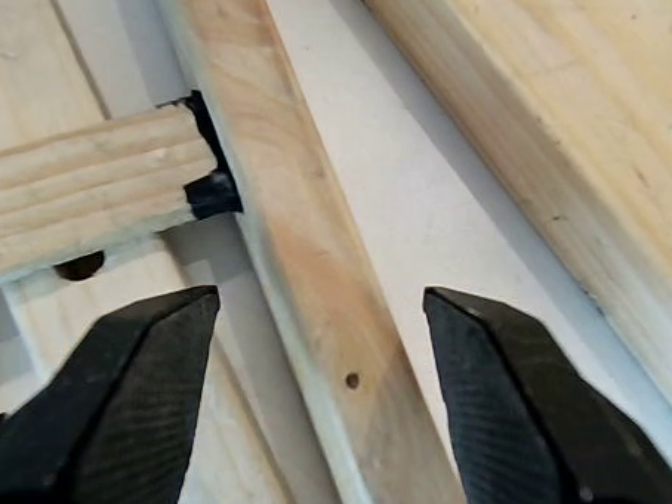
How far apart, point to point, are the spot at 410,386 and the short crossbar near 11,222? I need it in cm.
10.0
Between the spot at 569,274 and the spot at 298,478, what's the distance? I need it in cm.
9.9
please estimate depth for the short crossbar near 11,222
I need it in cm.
10.3
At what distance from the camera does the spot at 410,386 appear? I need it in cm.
9.6
